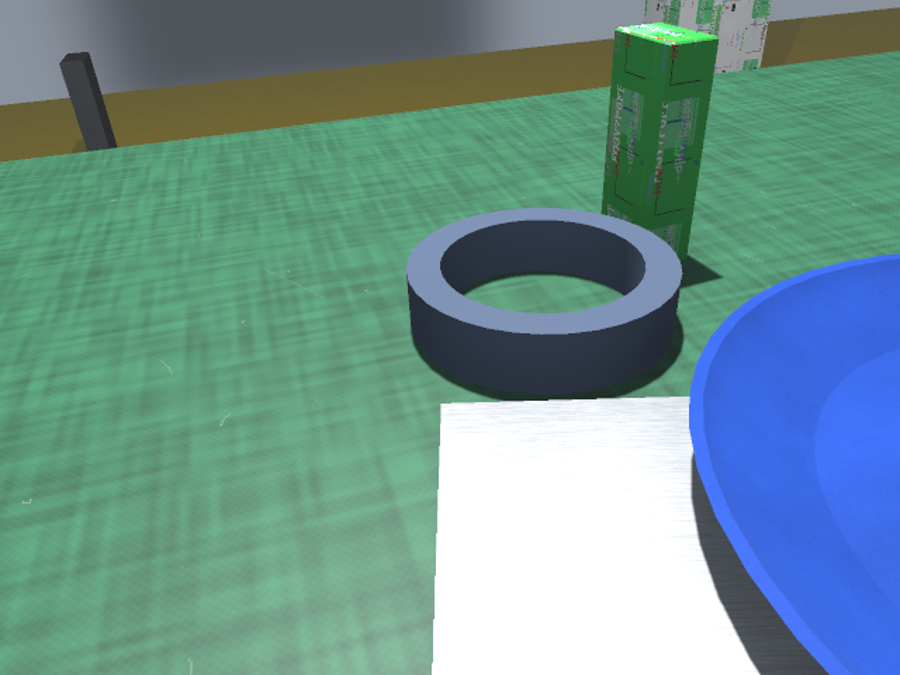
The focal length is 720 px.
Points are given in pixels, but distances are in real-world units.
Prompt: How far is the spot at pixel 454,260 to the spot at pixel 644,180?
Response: 8 cm

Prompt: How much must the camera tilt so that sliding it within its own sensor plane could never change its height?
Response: 57 degrees

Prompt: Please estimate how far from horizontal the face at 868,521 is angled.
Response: 0 degrees

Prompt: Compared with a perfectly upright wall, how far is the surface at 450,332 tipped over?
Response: 0 degrees

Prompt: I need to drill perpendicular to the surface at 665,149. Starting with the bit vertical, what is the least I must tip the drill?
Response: 89 degrees

